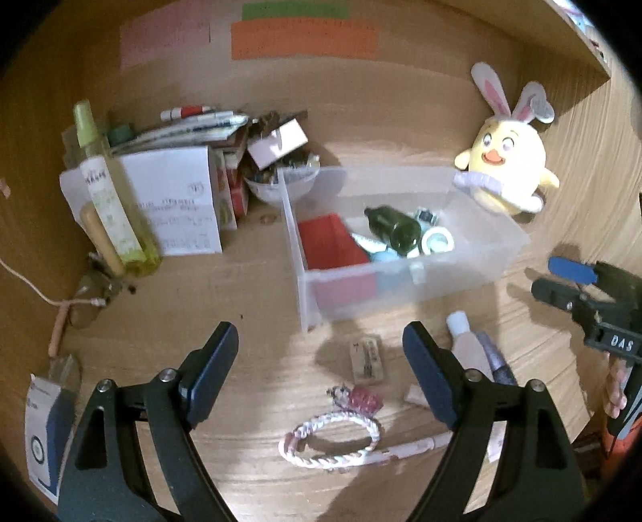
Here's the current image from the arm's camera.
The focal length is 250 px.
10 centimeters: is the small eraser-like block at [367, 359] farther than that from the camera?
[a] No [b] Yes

[b]

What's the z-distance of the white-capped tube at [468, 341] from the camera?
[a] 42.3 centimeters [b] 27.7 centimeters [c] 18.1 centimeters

[c]

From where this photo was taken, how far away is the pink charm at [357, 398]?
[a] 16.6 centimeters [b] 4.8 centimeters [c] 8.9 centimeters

[a]

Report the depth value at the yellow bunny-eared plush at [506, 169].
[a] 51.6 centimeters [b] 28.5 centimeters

[b]

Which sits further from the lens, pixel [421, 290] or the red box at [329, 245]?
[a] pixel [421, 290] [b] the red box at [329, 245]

[b]

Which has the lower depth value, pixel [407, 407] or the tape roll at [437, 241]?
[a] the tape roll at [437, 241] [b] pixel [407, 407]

[b]

